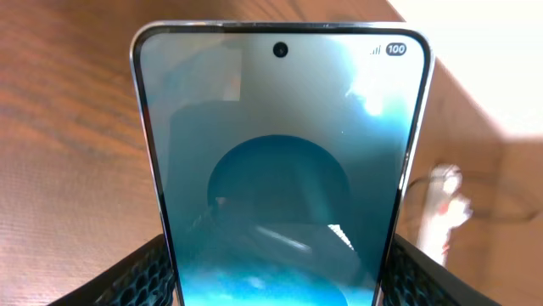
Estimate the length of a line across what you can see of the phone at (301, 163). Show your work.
Real size ≈ 7.0 cm
Endpoints: (151, 163), (410, 163)
Size in pixels = 410 − 151 = 259 px
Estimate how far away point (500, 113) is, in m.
0.74
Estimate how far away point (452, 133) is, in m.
0.59
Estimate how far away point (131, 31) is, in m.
0.23
